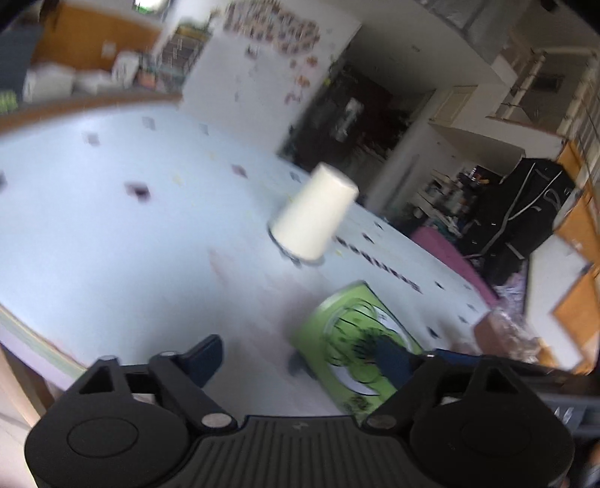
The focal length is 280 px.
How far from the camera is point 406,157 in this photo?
7.584ft

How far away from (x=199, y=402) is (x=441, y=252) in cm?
127.3

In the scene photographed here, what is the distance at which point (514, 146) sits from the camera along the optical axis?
3.432ft

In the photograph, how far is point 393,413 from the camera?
0.205 ft

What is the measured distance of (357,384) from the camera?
0.166 m

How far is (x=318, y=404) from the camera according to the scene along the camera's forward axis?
0.603ft

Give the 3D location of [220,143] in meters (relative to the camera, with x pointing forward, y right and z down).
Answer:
(0.533, -0.166, -0.276)

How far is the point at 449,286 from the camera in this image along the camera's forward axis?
670 millimetres

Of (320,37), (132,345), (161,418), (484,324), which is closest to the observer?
(161,418)

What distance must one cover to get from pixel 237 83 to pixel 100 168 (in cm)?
239.9

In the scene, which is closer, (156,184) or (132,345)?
(132,345)

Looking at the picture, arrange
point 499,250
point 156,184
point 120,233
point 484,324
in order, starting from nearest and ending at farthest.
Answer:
point 120,233, point 484,324, point 156,184, point 499,250

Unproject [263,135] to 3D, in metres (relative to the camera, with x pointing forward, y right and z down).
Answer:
(2.317, -0.327, -1.257)

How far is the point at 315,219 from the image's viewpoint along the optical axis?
0.309m

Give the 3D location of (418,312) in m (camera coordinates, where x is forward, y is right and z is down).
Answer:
(0.413, 0.190, 0.062)

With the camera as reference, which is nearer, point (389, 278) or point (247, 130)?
point (389, 278)

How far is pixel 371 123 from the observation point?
12.954 feet

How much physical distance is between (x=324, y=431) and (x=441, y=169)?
2.803 metres

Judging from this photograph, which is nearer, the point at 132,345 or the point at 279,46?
the point at 132,345

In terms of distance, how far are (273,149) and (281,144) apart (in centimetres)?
8.9

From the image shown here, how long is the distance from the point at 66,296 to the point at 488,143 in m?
2.026

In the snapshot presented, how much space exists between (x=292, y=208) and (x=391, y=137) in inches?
145.74

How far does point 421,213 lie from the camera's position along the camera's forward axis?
186.3 cm
